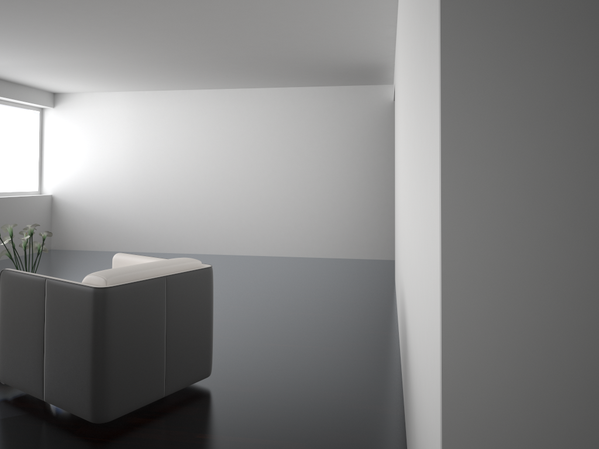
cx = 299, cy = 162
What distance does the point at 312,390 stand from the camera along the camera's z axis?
9.21 ft

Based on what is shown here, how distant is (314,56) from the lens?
5.68 metres

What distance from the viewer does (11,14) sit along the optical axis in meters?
4.25

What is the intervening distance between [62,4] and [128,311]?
270 centimetres

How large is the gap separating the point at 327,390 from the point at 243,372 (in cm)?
55

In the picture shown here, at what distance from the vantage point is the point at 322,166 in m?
7.51

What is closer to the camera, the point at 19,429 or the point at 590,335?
the point at 590,335

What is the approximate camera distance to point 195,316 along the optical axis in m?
2.78

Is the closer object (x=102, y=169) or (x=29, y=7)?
(x=29, y=7)

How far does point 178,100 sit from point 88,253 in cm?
270

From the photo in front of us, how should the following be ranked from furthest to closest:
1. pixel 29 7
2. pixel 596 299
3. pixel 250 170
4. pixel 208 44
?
1. pixel 250 170
2. pixel 208 44
3. pixel 29 7
4. pixel 596 299

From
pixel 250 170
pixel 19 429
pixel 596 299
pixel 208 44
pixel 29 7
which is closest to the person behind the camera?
pixel 596 299

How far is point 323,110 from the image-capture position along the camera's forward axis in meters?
7.53

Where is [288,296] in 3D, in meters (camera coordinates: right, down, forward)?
(-0.11, 1.31, 5.03)

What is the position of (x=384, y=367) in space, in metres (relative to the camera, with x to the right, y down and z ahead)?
(0.52, 1.26, 3.16)

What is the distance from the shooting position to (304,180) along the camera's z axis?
7.55 m

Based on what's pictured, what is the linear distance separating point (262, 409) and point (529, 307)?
6.96ft

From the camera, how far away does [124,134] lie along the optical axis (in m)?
8.05

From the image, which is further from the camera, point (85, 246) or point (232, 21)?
point (85, 246)

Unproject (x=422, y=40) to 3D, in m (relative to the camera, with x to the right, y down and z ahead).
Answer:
(0.29, -0.29, 1.24)

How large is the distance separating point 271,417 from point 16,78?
6.30 m

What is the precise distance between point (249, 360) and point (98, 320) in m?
1.24

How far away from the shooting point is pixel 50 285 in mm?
2536
